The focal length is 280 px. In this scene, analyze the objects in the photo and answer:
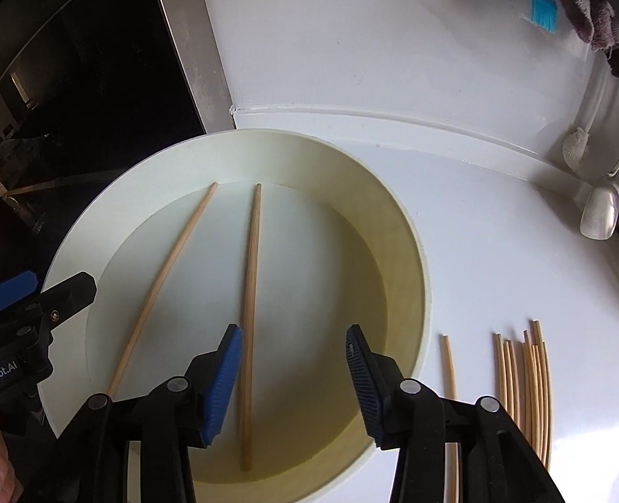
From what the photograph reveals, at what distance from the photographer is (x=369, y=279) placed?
0.649 feet

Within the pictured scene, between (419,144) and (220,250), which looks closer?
(220,250)

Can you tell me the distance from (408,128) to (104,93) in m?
0.377

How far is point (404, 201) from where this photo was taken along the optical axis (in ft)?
0.900

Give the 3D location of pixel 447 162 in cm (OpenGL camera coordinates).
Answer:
(17.6, 11.5, -31.0)

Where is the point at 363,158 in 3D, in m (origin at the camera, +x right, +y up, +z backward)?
(0.065, 0.113, -0.316)

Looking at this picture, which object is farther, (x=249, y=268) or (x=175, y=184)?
(x=175, y=184)

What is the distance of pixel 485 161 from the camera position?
29.9 cm

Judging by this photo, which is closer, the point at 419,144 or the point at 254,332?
the point at 254,332

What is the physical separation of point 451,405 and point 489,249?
0.222m

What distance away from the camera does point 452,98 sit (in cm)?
25.8

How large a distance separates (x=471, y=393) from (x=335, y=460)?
0.426ft

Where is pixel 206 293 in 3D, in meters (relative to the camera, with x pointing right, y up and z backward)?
(-0.078, -0.031, -0.198)

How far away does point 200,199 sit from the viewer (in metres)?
0.254

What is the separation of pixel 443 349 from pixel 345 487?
5.00 inches

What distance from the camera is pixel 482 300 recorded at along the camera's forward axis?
20.9 centimetres

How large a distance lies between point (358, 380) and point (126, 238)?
0.258 m

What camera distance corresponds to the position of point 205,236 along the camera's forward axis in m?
0.229

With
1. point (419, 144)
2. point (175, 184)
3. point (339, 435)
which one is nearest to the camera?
point (339, 435)

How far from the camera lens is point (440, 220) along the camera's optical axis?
0.259m

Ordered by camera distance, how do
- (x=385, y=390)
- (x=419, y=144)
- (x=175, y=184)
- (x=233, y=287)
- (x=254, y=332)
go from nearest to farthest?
(x=385, y=390), (x=254, y=332), (x=233, y=287), (x=175, y=184), (x=419, y=144)

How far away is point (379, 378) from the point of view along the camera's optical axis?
0.079 metres

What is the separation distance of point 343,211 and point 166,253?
15.8 cm
